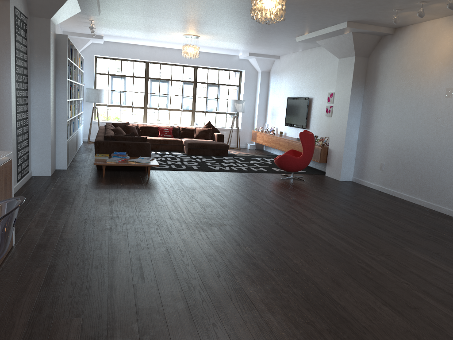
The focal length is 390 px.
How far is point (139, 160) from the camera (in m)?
7.113
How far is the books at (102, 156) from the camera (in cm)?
727.9
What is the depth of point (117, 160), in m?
7.010
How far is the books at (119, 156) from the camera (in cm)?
742.7
